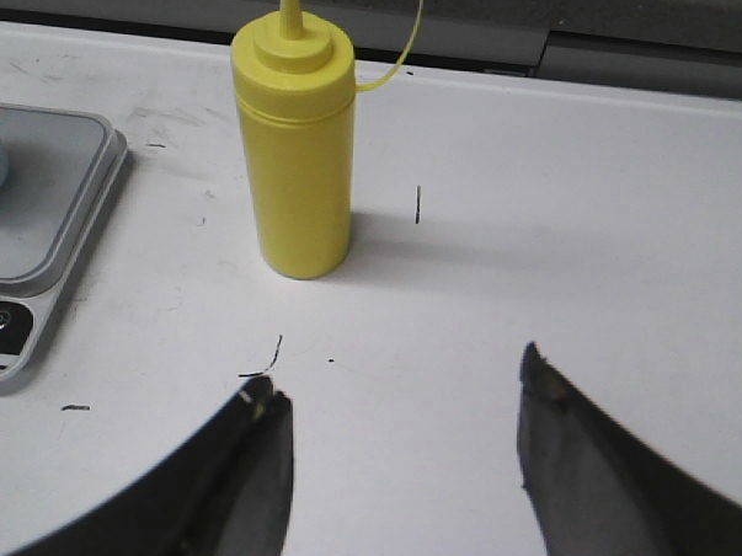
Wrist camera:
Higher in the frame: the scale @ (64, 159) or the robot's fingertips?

The scale @ (64, 159)

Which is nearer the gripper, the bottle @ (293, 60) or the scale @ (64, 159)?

The bottle

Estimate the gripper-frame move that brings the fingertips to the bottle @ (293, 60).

Left: 5.0 cm, up: 5.4 cm and forward: 19.8 cm

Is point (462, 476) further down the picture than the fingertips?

Yes

